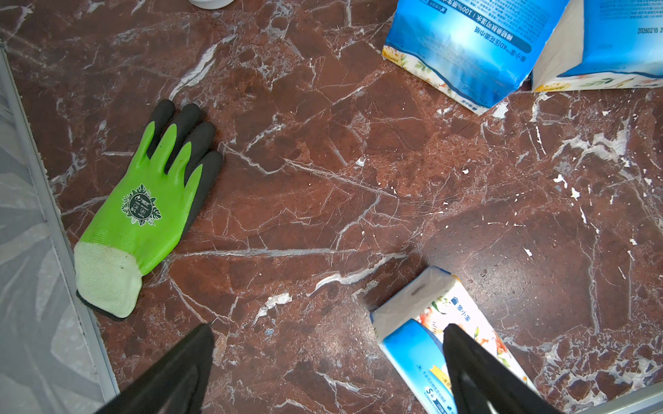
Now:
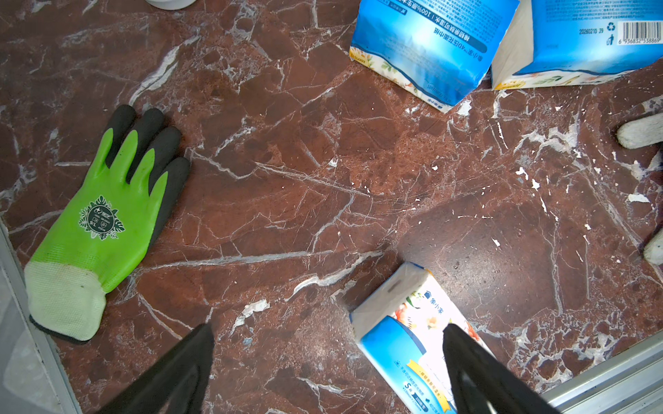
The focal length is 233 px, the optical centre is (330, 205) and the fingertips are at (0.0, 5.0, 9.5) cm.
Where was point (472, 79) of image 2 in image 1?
[512, 81]
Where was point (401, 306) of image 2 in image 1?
[426, 310]
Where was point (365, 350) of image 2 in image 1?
[387, 351]
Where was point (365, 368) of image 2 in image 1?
[383, 369]
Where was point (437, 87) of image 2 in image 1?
[474, 88]
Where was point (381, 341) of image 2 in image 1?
[404, 344]
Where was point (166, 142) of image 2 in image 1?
[202, 136]
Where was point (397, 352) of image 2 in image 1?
[420, 356]
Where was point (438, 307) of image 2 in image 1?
[464, 315]
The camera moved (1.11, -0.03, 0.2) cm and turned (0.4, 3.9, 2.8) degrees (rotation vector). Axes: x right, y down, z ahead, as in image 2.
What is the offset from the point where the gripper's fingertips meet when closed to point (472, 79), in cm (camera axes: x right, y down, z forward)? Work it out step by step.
In image 1: (512, 81)
Lens distortion: small
Without the rotation = (512, 81) rotated by (-0.4, -3.9, -2.8) degrees = (481, 81)
Shift in x = 481 − 472 = 9 px, too small to triangulate
Estimated depth ≈ 21.8 cm
Right of the camera ≈ 13.3 cm
Down from the camera ≈ -11.1 cm
Offset = (right, down, depth) − fingertips = (13.3, -11.1, 21.8) − (0.0, 5.0, 9.5) = (13.3, -16.1, 12.3) cm
Would closing now pinch that exact spot? no
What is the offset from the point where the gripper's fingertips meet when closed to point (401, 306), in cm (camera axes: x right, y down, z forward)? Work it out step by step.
In image 1: (426, 310)
Lens distortion: small
Without the rotation = (426, 310) rotated by (-0.4, -3.9, -2.8) degrees = (413, 305)
Shift in x = 413 − 401 = 12 px
Pixels from centre = 413 − 330 = 83 px
Depth = (focal length × move right − pixels from centre × move ahead) ÷ shift = (233 × 1.11 − 83 × 0.2) ÷ 12 = (258.63 − 16.6) ÷ 12 = 242.03 ÷ 12 = 20.2 cm
Right of the camera ≈ 6.2 cm
Down from the camera ≈ 8.2 cm
Offset = (right, down, depth) − fingertips = (6.2, 8.2, 20.2) − (0.0, 5.0, 9.5) = (6.2, 3.2, 10.7) cm
Would closing now pinch that exact spot? no
